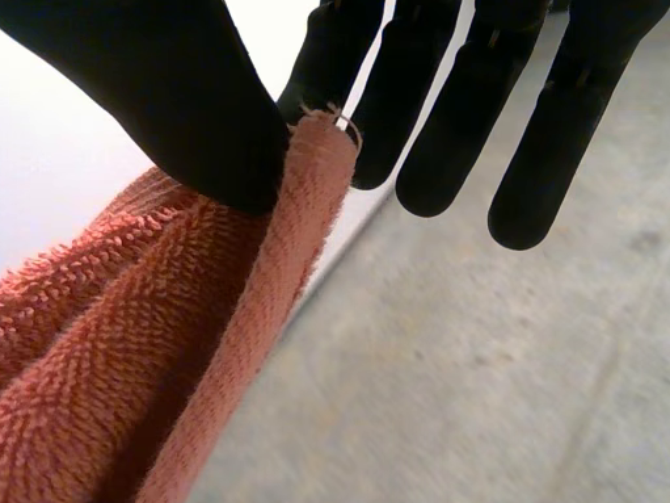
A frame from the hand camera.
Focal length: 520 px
Straight-line distance, the surface at x=366, y=206 to the surface at x=303, y=356?
A: 12.8 cm B: 25.4 cm C: 18.0 cm D: 35.7 cm
D
camera to the surface at x=556, y=451 distance pls
A: 35.6 cm B: 113.6 cm C: 20.0 cm D: 63.6 cm
D
the depth at the surface at x=366, y=206?
A: 16.3 cm B: 59.0 cm C: 112.4 cm D: 31.0 cm
C
Report the depth value at the surface at x=619, y=149.
A: 174.2 cm B: 92.7 cm
B
I'd like the distance from the camera to the surface at x=348, y=347.
A: 26.7 cm B: 49.5 cm C: 169.8 cm D: 91.7 cm
D
Could you estimate how much farther the surface at x=416, y=317 is from the camera than the surface at x=463, y=431?
A: 36.6 cm B: 17.7 cm
B
What distance is there between the surface at x=619, y=149 and the surface at x=416, y=317?
A: 49.6 cm B: 30.5 cm
A
